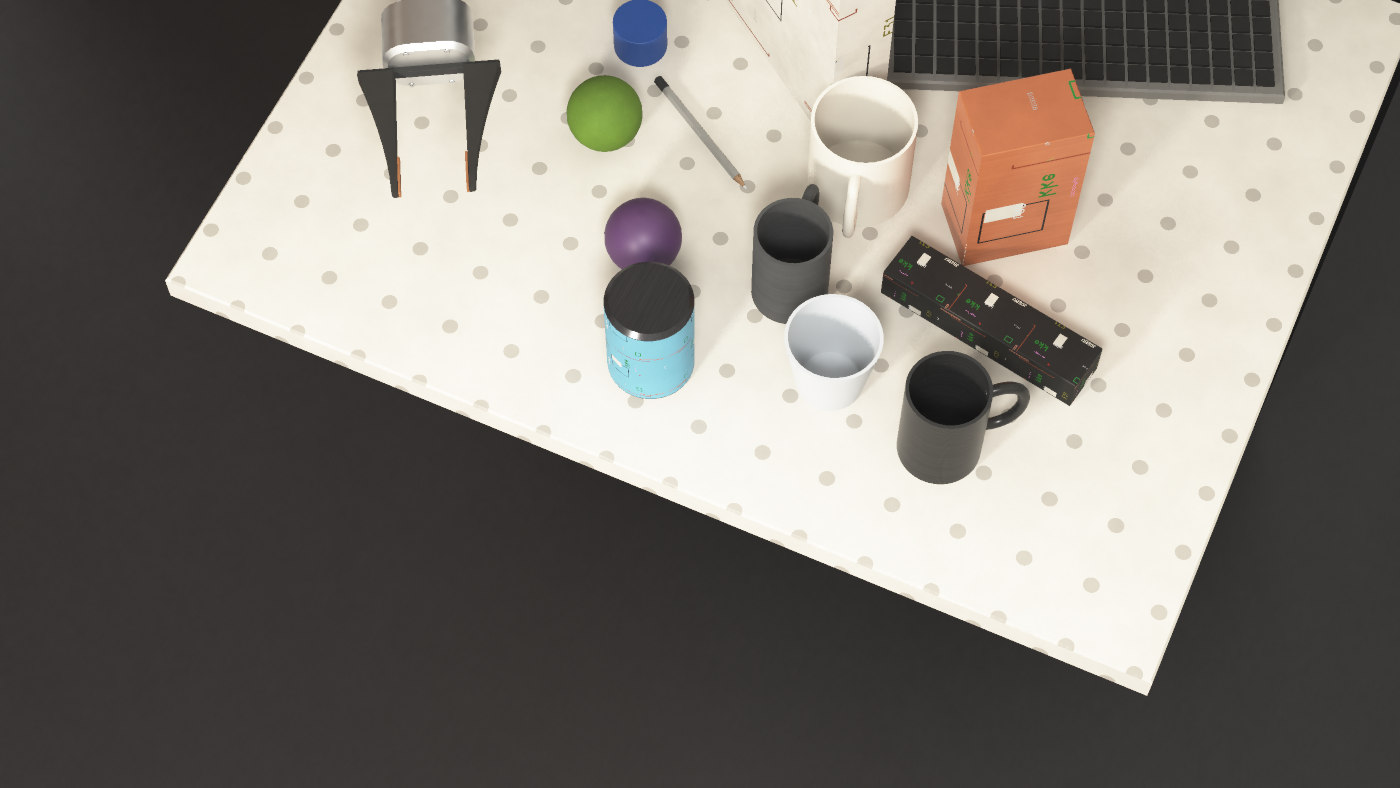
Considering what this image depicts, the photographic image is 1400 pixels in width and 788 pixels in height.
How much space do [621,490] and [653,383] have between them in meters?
1.04

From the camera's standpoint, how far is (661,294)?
83.32 inches

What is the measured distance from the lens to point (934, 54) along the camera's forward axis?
2.34 meters

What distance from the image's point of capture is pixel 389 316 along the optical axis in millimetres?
2233

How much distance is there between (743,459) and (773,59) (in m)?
0.39

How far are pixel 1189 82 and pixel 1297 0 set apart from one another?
0.489 ft

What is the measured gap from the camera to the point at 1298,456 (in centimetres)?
322.4

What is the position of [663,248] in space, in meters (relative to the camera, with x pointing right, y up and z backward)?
(-0.031, 0.123, -2.205)

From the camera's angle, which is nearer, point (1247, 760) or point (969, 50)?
point (969, 50)

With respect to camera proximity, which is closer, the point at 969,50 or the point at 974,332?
the point at 974,332

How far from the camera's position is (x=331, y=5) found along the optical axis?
3.54m

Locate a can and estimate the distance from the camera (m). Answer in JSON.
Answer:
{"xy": [650, 329], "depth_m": 2.101}

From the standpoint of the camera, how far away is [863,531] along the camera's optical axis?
2140mm

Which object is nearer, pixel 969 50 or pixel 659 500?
pixel 969 50

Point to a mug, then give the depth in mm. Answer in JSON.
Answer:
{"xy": [862, 136], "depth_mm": 2305}

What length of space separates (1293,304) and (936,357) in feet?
1.15

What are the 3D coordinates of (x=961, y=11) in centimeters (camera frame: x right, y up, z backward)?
(23.6, 34.6, -235.9)

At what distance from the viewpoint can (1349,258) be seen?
3.35 m

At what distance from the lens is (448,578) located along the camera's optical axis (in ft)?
10.32
